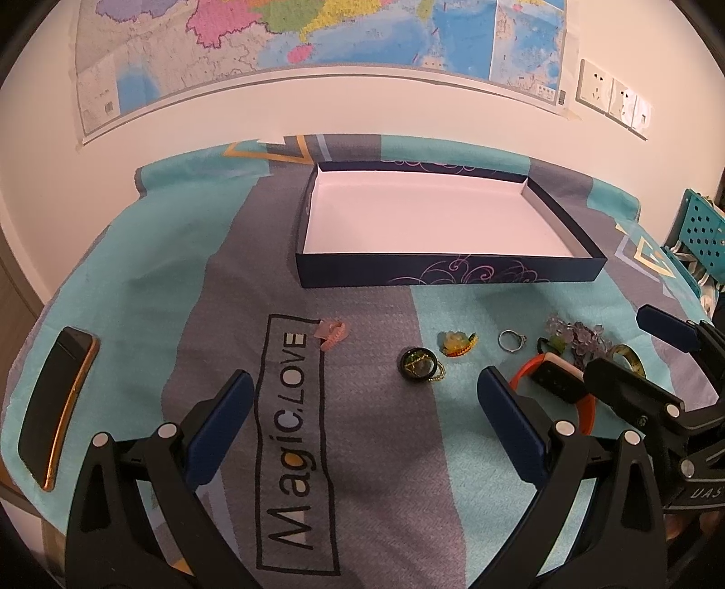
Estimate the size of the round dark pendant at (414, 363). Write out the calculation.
Real size ≈ 2.3 cm
Edge pixels: (399, 362), (438, 367)
Size in the image = √((438 - 399)² + (367 - 362)²) = 39 px
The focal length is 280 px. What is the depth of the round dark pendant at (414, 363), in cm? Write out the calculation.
Depth = focal length · real size / size in the image = 280 · 2.3 / 39 = 16.5 cm
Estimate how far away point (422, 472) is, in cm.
11.8
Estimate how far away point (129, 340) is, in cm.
15.7
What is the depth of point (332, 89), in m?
0.32
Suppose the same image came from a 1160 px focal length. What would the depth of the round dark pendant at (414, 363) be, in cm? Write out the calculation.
Depth = focal length · real size / size in the image = 1160 · 2.3 / 39 = 68.4 cm
